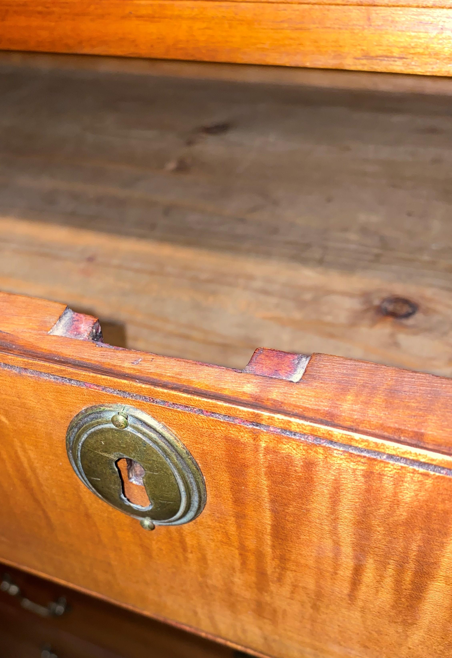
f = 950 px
For the keyhole near (133, 481), the width is 0.007m.
Measured along its longest side, the larger of the keyhole near (133, 481) and the aged brass hardware near (149, 457) is the aged brass hardware.
